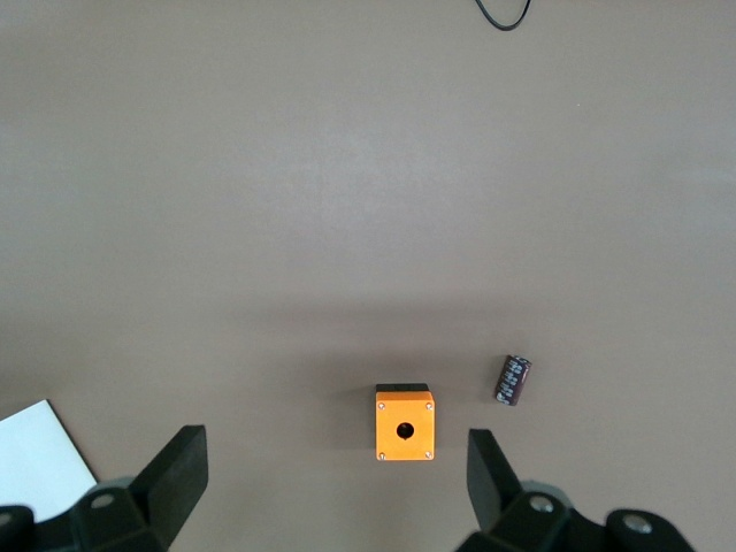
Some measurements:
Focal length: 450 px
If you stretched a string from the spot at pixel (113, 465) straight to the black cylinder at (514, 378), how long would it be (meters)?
Roughly 0.570 m.
